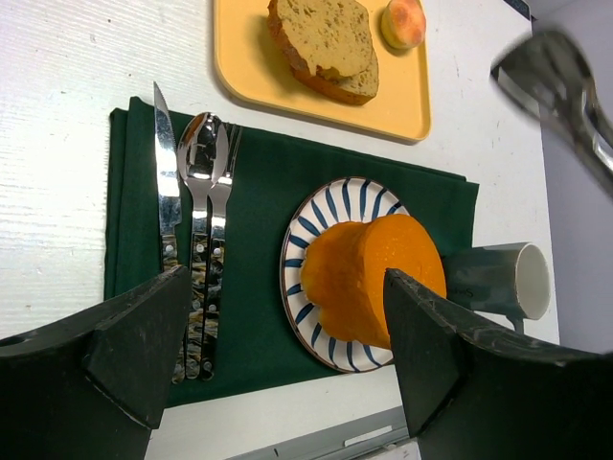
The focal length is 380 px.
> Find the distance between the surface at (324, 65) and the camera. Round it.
About 14 in.
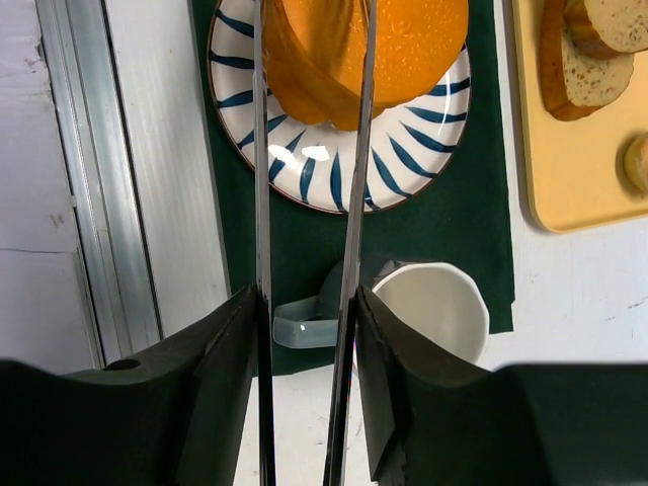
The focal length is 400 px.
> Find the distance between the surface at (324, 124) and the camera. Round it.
About 12 in.
